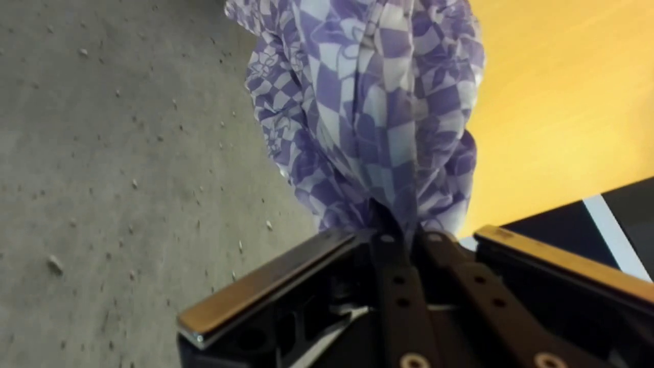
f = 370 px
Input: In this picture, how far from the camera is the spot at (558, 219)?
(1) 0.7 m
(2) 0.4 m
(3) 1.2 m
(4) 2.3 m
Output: 4
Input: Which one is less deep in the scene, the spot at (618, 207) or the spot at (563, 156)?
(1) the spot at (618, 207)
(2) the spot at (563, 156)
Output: 2
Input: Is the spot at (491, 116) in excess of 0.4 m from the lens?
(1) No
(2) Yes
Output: 2
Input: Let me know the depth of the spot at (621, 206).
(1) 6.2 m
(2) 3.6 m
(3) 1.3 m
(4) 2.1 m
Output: 4
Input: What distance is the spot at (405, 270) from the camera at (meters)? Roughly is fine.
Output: 0.1 m
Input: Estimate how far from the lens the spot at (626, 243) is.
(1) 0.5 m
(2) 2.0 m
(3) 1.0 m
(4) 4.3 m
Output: 2
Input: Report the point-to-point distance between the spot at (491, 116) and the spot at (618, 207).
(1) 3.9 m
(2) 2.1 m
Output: 2
